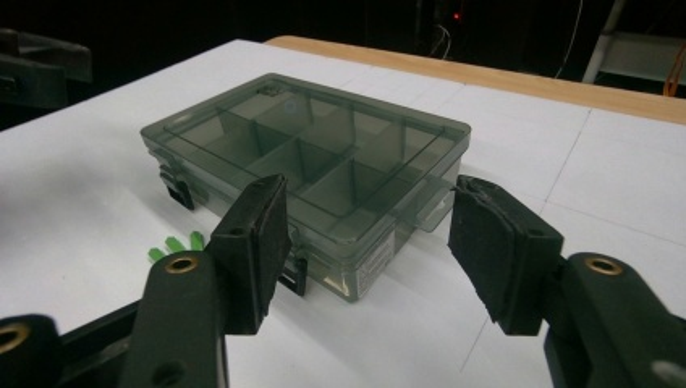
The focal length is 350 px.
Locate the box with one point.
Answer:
(308, 128)

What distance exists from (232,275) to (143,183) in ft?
0.852

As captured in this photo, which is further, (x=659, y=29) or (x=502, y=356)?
(x=659, y=29)

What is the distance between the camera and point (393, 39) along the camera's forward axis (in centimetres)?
160.3

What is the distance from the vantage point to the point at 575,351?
0.213ft

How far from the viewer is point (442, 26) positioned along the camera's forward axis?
5.741ft

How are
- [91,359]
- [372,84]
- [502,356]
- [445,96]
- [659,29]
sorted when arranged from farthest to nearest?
[659,29] → [372,84] → [445,96] → [502,356] → [91,359]

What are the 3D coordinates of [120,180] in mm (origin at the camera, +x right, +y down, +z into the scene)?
(-188, -12, 296)

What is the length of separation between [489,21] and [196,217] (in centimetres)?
171.5

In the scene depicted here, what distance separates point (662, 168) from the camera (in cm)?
25.3

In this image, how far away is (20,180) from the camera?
0.306 metres

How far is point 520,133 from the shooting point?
301mm

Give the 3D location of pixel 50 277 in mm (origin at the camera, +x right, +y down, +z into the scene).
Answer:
(-183, 53, 220)

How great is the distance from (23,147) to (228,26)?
710 mm

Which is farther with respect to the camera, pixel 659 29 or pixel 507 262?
pixel 659 29

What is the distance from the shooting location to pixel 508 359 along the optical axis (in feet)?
0.528

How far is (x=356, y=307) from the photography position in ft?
0.614

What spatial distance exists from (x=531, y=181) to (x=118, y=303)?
28.0cm
